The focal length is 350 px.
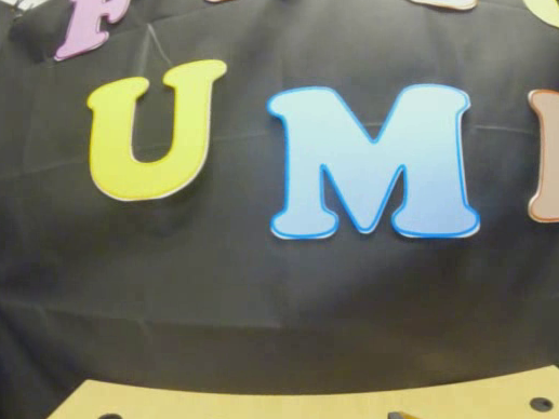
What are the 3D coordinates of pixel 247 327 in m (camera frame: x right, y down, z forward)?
(-0.070, 0.275, 0.673)

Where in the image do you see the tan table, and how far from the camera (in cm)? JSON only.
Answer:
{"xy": [364, 404], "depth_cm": 58.0}

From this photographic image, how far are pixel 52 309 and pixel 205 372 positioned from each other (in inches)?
19.93

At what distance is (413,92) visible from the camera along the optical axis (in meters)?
0.631

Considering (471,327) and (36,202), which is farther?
(36,202)

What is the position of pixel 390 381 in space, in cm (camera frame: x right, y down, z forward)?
(24.0, 41.3, 62.6)

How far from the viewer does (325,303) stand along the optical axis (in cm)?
64.1

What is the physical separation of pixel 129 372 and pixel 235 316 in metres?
0.367

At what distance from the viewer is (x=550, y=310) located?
22.18 inches

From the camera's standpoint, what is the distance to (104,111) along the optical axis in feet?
2.574

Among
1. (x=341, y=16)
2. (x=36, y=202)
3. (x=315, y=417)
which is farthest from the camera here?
(x=36, y=202)

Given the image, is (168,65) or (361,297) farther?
(168,65)

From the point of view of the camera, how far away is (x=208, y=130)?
2.380ft

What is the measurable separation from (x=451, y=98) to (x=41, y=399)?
154.6 centimetres

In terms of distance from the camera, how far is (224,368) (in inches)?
26.75

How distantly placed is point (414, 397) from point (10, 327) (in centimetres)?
122.4

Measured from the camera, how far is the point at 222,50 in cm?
74.6

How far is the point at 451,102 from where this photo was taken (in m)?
0.611
